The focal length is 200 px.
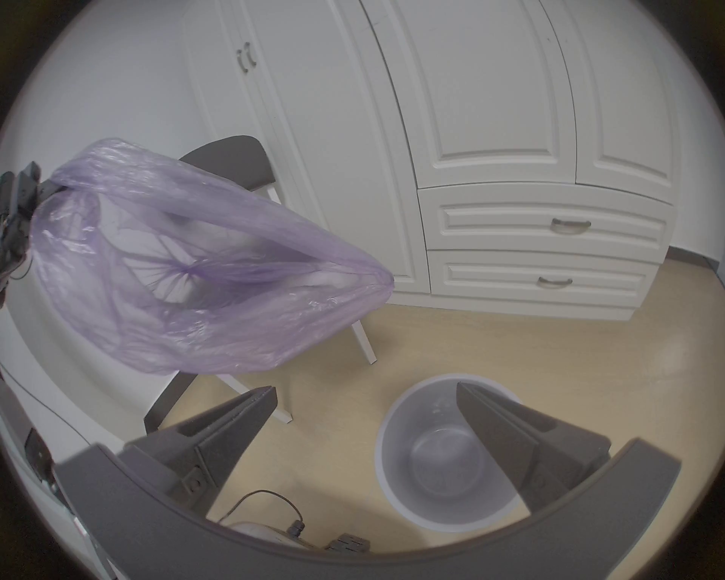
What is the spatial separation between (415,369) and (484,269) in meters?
0.369

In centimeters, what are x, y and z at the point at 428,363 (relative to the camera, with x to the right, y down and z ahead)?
(20.5, 22.4, 56.9)

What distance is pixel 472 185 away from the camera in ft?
1.310

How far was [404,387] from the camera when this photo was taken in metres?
0.530

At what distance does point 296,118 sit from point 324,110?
10.2cm

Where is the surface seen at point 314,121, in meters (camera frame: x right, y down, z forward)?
(-0.136, -0.480, 0.441)

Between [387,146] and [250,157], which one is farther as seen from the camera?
[250,157]

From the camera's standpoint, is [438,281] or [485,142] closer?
[485,142]

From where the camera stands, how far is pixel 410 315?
2.454ft

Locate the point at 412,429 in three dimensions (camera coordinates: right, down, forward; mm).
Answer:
(104, 288, 346)

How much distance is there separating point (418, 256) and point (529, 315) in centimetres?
45.2

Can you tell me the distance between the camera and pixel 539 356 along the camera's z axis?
0.443 metres

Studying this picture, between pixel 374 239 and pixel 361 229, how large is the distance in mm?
54

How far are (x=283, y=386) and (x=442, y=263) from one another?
0.695 m

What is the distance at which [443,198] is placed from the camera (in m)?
0.454

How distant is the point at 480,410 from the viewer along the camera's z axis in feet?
0.226

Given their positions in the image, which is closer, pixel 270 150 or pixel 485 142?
pixel 485 142

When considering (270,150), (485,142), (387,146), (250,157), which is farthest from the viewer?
(270,150)

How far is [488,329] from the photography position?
58.6 centimetres

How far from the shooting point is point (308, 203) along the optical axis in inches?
25.59

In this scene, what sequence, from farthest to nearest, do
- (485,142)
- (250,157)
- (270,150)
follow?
(270,150) > (250,157) > (485,142)

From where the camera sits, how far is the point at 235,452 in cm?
5.2

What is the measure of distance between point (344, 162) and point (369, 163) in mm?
79
